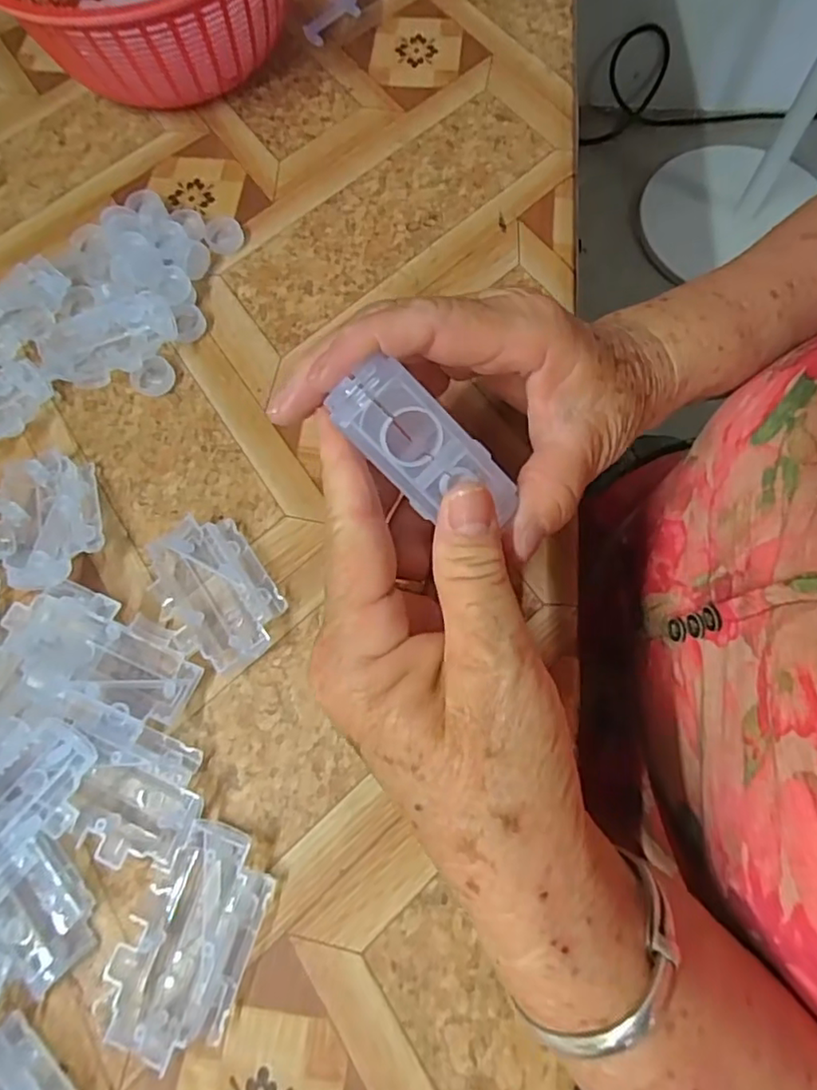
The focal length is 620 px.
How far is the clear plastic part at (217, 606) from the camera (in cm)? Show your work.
Endpoints: (171, 530), (258, 659)
Real size: about 6.8 cm
Apparent size = sqrt((258 - 171)^2 + (659 - 530)^2) = 156 px
Depth = focal length * real size / apparent size = 620 * 6.8 / 156 = 27.0 cm
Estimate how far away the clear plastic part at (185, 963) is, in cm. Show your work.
Endpoints: (246, 836), (135, 1058)
Real size: about 9.0 cm
Apparent size = sqrt((246 - 135)^2 + (1058 - 836)^2) = 248 px
Depth = focal length * real size / apparent size = 620 * 9.0 / 248 = 22.5 cm
